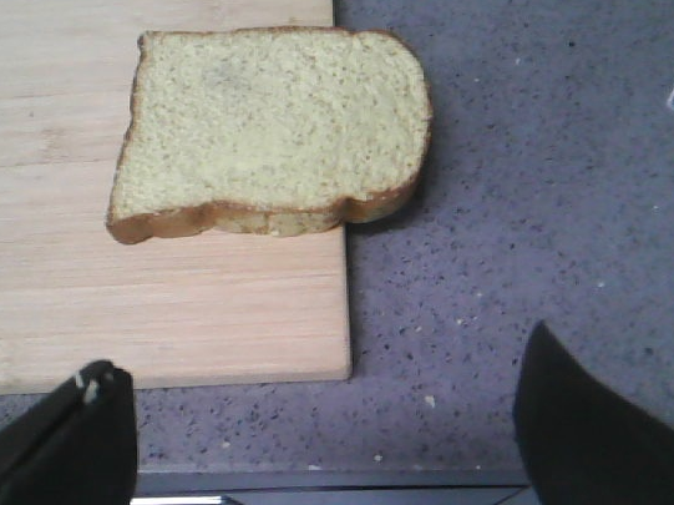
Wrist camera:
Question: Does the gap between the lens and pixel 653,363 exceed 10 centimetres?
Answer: yes

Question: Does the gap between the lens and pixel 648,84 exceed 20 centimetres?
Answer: yes

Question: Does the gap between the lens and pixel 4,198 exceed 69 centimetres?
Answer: no

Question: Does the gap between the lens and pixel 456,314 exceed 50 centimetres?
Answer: no

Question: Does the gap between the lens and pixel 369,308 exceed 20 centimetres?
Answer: yes

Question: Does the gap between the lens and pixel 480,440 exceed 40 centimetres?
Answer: no

